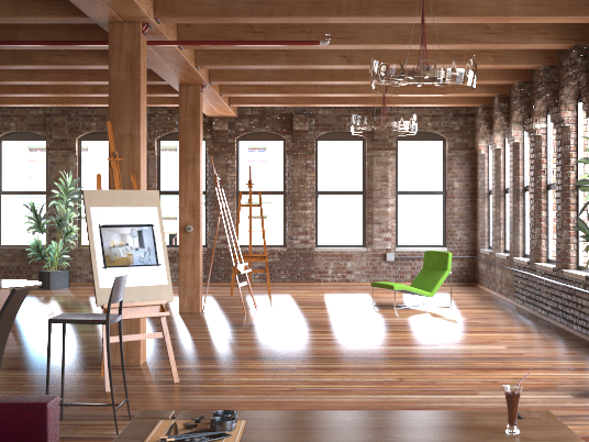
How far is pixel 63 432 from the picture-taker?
244 inches

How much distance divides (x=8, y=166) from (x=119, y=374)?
1089 centimetres

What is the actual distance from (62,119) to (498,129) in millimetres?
7834

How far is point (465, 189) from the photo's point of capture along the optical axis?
17871 millimetres

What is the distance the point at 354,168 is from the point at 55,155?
5.53 meters

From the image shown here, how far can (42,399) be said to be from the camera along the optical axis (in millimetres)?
4185

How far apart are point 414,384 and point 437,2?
338cm

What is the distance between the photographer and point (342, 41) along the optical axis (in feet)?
33.3

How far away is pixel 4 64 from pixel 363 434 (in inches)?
363

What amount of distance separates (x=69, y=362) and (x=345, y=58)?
494cm

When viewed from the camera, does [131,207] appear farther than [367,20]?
No

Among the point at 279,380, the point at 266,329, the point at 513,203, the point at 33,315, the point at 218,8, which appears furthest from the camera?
the point at 513,203

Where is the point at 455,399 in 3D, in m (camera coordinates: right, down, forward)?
(1.19, 1.32, 7.19)

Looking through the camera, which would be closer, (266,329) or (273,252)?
(266,329)

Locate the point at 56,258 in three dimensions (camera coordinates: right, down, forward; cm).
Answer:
(-428, 68, 1765)

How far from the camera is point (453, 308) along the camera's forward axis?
13.7 meters

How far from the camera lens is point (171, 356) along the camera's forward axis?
26.1 feet

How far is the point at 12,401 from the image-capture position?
13.6 feet

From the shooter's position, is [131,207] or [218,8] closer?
[131,207]

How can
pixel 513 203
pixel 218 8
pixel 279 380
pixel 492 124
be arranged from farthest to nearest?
pixel 492 124
pixel 513 203
pixel 218 8
pixel 279 380

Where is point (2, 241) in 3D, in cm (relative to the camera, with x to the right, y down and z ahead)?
(-543, 38, 1825)

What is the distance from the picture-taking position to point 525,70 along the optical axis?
13.0m

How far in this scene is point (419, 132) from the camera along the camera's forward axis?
18.0m
